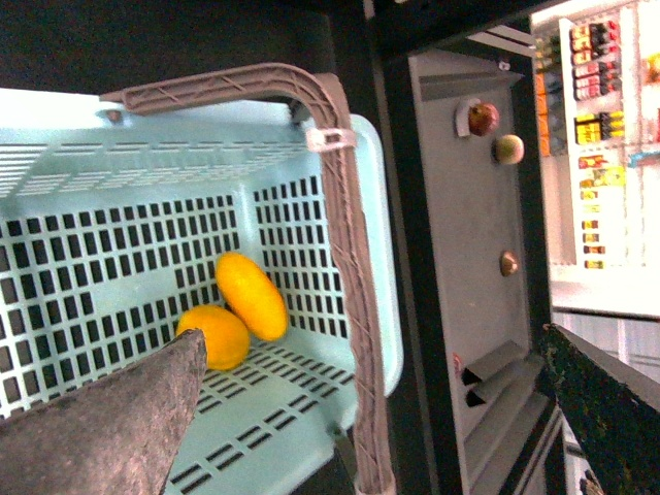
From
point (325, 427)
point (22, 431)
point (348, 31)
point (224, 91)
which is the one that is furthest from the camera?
point (348, 31)

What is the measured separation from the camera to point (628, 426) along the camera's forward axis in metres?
0.07

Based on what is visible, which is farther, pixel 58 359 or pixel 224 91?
pixel 58 359

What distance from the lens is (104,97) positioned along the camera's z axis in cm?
21.4

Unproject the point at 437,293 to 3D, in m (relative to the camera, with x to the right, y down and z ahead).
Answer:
(0.202, 0.075, 0.767)

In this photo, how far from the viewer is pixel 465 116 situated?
98.2cm

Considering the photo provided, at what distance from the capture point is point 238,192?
0.51 m

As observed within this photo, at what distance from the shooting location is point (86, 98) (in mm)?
215

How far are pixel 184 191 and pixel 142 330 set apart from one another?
0.16m

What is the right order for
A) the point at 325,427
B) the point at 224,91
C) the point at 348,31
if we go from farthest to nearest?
the point at 348,31
the point at 325,427
the point at 224,91

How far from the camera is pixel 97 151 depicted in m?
0.26

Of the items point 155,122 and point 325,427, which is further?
point 325,427

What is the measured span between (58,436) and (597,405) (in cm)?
9.8

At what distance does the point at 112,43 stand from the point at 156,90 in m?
0.26

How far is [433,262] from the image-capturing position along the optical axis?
757mm

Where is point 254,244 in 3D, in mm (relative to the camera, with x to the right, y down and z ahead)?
(-95, -10, 522)

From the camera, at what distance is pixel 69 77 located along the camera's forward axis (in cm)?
37.5

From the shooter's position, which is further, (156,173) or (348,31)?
(348,31)

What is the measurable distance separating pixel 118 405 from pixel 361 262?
0.15 meters

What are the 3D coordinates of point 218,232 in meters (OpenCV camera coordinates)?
(-0.133, -0.024, 0.492)

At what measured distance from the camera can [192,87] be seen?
0.21 m

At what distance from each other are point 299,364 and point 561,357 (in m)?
0.40
